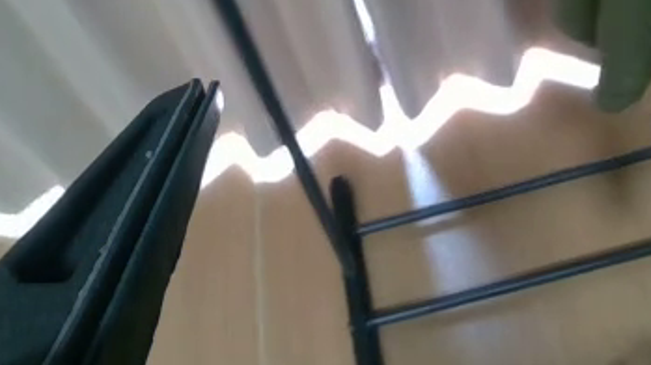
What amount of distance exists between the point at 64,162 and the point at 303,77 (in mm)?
477

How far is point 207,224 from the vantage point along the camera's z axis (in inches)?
43.58

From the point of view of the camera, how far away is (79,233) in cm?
13.7

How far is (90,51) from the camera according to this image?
3.192ft

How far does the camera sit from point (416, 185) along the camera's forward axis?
39.93 inches

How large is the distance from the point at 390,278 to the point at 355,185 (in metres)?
0.185

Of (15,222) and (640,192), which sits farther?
(15,222)

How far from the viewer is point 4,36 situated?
3.065 ft

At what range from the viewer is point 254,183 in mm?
1118

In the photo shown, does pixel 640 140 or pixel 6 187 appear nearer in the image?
pixel 640 140

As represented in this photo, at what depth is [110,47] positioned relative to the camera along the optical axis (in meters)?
0.967

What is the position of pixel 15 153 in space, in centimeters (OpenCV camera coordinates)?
(-54.6, -5.5, 114.5)

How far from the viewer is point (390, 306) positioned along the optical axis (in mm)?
916

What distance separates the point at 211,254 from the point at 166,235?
0.930 metres

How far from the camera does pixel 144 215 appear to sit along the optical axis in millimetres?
145

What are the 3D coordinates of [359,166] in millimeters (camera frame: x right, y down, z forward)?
(62, -29, 1064)

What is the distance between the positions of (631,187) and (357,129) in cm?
47.5

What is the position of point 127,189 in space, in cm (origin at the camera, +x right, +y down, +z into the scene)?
(-4.5, 0.1, 14.8)

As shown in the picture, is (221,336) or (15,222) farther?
(15,222)

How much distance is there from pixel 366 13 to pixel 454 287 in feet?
1.450

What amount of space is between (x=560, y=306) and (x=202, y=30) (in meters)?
0.673
